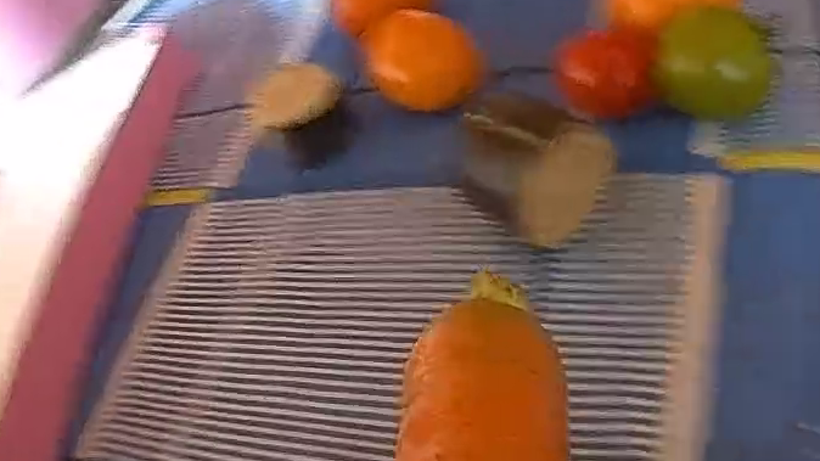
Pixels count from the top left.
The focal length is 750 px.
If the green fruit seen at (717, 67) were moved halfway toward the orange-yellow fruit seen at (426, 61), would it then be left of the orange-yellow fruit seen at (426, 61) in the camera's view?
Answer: no
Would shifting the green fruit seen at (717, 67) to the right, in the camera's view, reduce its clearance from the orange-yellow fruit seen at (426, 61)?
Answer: no
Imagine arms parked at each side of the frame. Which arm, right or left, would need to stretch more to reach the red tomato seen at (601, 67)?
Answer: left
